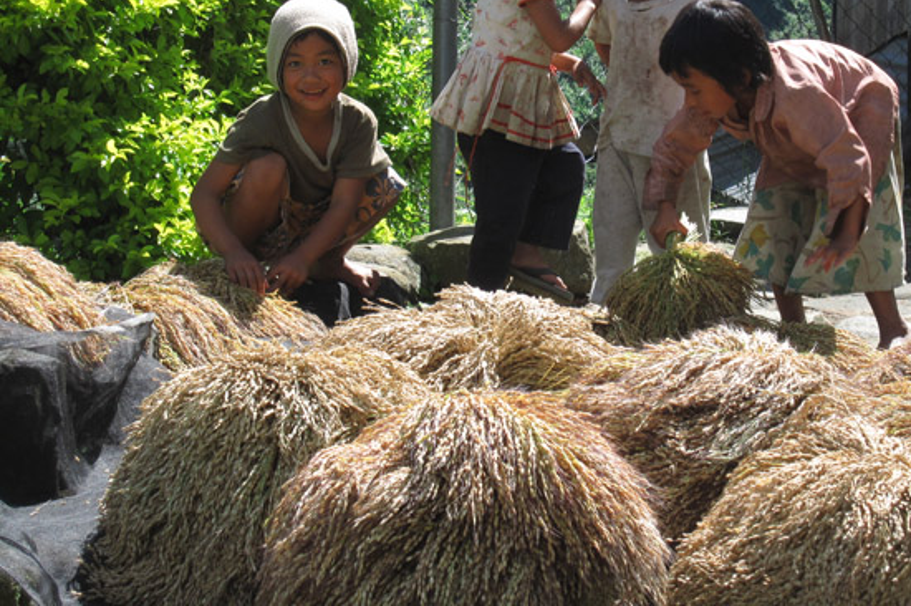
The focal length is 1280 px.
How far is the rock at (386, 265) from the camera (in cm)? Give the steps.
Opposite edges: (367, 243), (416, 303)
Physical size: about 34.2 cm
Size in the image = sqrt((416 - 367)^2 + (303 - 243)^2) = 77 px
Depth = focal length * physical size / size in the image = 1280 * 34.2 / 77 = 568.5 cm
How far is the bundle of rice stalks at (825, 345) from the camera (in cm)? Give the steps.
Opposite edges: (783, 322), (869, 365)
Physical size: about 28.0 cm
Size in the image = sqrt((869 - 783)^2 + (365 - 322)^2) = 96 px
Depth = focal length * physical size / size in the image = 1280 * 28.0 / 96 = 373.3 cm
